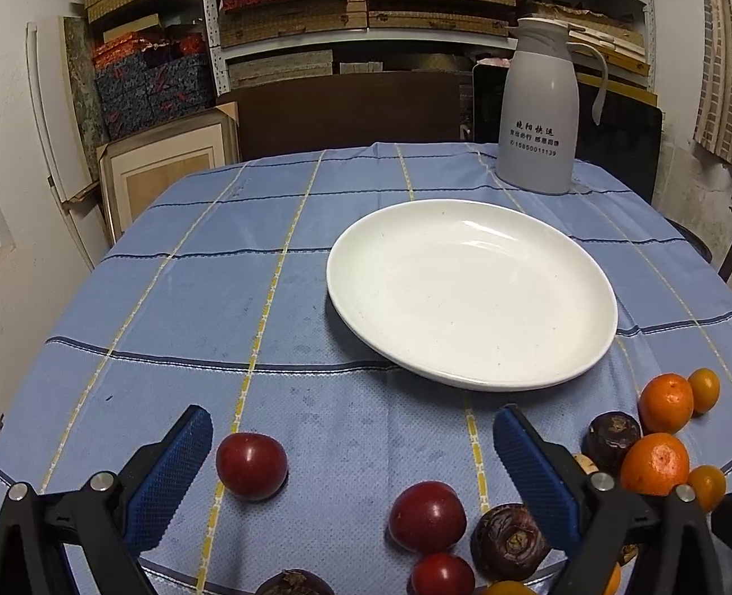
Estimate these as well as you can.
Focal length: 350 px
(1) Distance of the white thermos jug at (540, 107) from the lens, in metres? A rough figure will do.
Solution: 0.42m
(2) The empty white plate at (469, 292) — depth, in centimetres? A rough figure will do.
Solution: 30cm
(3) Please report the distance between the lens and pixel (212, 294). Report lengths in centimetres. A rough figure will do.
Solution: 32cm
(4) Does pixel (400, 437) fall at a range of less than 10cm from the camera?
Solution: nope
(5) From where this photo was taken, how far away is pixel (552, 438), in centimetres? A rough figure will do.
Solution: 19cm
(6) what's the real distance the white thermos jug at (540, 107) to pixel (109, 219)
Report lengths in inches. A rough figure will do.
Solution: 60in
